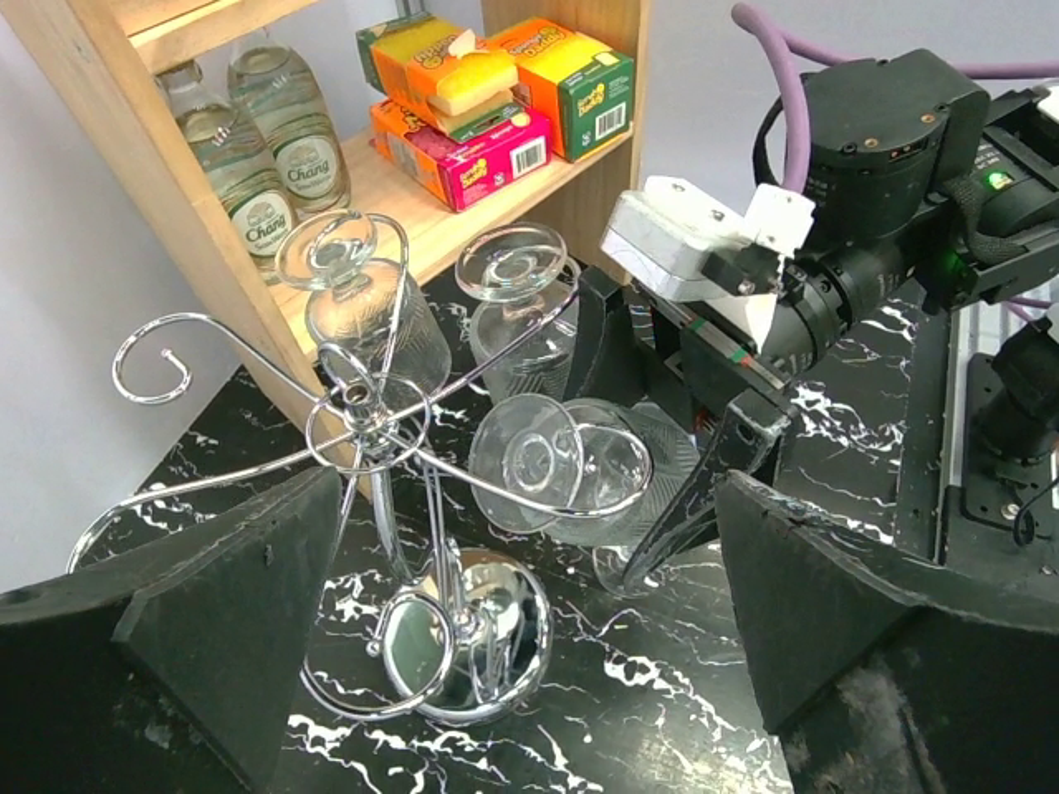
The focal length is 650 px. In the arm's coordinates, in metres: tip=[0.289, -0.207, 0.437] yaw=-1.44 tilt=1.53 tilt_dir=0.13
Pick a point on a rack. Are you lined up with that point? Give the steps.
Rack: pixel (101, 50)
Spot straight below the gripper: (578, 772)
Offset right in the picture ≈ -0.189 m
Offset up in the picture ≈ 0.222 m
Picture right, in the arm's axes = (cos(yaw), sin(yaw)) = (cos(-1.44), sin(-1.44)) = (0.130, -0.991)
Picture up, in the arm's axes = (-sin(yaw), cos(yaw)) = (0.991, 0.130)
Move = offset right · picture right + offset up · picture up = -0.189 · (0.130, -0.991) + 0.222 · (0.991, 0.130) = (0.195, 0.216) m
New position = tip + move = (0.289, -0.207) + (0.195, 0.216) = (0.484, 0.009) m
Distance to move = √(0.195² + 0.216²) = 0.291 m
Lined up (within 0.02 m)? 0.291 ≥ 0.02, so no
